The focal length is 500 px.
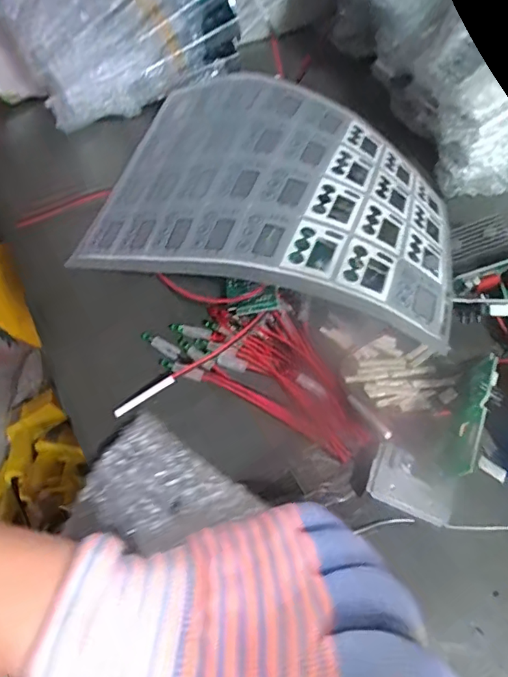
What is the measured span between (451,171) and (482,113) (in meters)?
0.05

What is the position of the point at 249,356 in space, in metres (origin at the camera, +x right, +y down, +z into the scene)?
(-0.003, 0.011, 0.317)

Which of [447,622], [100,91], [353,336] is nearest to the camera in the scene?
[447,622]

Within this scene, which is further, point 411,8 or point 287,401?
point 411,8

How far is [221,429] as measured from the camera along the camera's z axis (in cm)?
29.8

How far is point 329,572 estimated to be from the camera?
0.676ft

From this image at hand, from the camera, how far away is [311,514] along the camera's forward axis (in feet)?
0.76

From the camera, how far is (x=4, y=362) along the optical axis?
1196 mm

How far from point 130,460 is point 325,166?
0.22m

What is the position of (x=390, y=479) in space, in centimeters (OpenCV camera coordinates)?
(7.4, 7.6, 26.8)

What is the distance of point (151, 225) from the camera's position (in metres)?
0.34

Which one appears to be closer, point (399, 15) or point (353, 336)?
point (353, 336)

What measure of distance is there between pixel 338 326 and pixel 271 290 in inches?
2.10

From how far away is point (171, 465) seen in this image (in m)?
0.27

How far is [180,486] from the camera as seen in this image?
25.9cm

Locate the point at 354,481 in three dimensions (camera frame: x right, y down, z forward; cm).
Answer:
(5.7, 8.1, 28.1)

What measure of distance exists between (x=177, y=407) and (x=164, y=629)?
0.434 feet

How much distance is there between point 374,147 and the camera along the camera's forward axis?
1.184 feet

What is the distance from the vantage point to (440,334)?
271 mm

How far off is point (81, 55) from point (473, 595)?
455 millimetres

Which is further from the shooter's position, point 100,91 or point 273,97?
point 100,91

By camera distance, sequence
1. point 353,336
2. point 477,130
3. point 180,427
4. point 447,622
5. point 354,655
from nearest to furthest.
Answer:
1. point 354,655
2. point 447,622
3. point 180,427
4. point 353,336
5. point 477,130

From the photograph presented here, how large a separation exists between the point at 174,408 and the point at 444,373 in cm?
17.3
